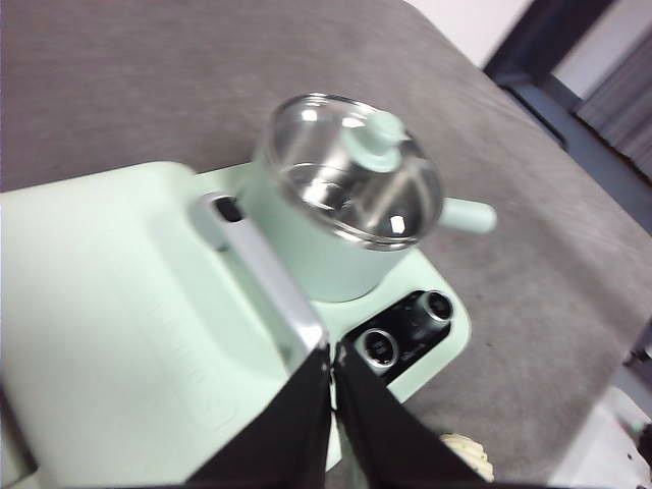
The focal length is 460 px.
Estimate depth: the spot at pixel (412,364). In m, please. Close to 0.383 metres.
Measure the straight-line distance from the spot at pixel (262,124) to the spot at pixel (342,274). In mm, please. That's roughly 301 millimetres.
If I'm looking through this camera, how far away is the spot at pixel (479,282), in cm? Roughly 56.8 centimetres from the viewpoint.
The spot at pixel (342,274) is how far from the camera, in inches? Its depth is about 13.9 inches.
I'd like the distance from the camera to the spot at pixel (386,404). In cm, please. Roughly 8.7 centimetres from the viewpoint.
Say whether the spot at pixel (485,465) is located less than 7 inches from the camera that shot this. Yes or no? No
